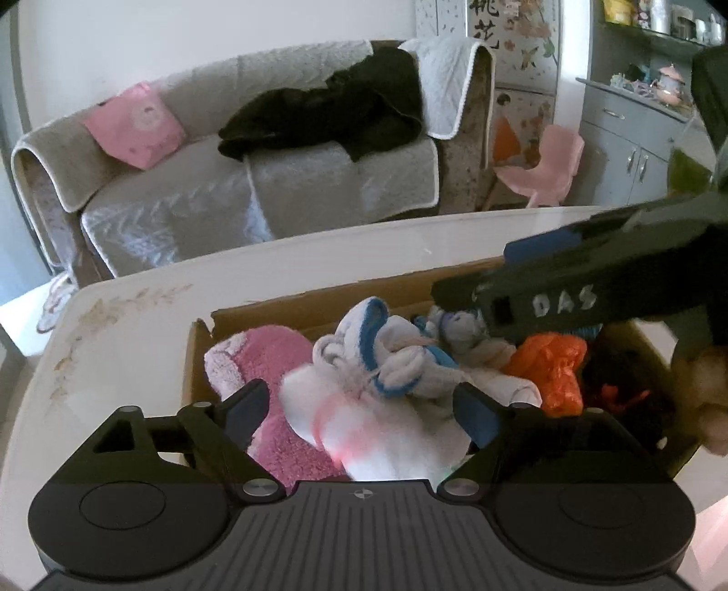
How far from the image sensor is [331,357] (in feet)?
0.545

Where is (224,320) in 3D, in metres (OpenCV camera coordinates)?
(-0.105, 0.006, 0.243)

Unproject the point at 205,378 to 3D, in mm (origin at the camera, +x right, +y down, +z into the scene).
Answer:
(-104, 43, 205)

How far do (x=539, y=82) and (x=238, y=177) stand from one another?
1246 millimetres

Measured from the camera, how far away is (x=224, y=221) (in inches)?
36.72

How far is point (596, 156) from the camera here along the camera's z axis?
102.2 cm

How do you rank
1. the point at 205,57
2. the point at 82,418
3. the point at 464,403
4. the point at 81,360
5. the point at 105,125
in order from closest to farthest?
1. the point at 464,403
2. the point at 82,418
3. the point at 81,360
4. the point at 105,125
5. the point at 205,57

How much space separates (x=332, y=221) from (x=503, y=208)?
84.9cm

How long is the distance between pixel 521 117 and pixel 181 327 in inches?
57.04

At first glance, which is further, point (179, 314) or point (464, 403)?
point (179, 314)

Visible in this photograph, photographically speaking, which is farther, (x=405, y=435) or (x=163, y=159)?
(x=163, y=159)

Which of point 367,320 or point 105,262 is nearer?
point 367,320

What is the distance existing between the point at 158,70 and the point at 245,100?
48.3 cm

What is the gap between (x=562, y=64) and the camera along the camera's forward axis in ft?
3.249

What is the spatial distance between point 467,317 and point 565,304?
10.5cm

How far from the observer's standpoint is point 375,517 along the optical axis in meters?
0.052

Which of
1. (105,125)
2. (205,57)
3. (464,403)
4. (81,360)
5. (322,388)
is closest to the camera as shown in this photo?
(464,403)

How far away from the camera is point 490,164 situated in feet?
3.872

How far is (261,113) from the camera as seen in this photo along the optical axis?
893mm

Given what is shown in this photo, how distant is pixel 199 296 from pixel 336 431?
0.269 metres

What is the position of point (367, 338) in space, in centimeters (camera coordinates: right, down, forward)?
(0.2, 1.2, 16.1)

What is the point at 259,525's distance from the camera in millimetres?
49

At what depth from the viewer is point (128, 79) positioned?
0.980m
